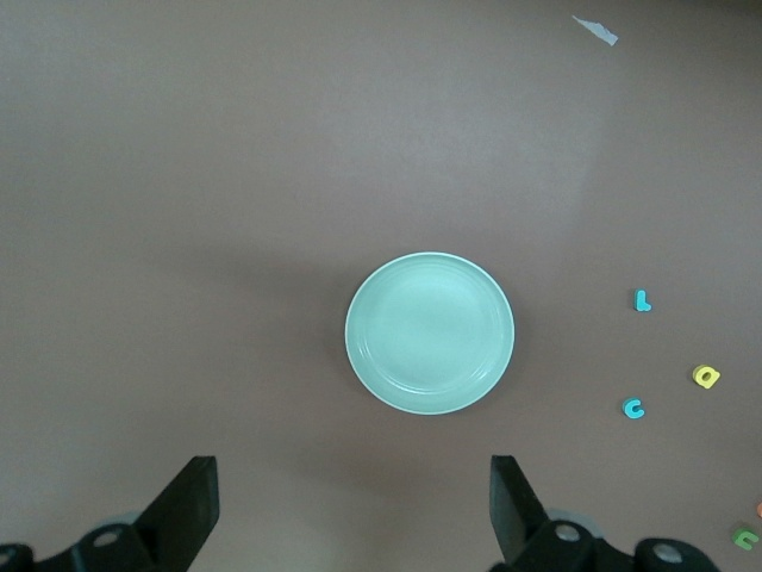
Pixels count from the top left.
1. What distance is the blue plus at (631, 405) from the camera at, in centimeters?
56.7 cm
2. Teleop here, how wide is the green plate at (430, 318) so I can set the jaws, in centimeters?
19.7 cm
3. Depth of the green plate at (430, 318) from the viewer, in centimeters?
55.8 cm
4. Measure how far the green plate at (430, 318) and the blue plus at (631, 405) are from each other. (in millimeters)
273 mm
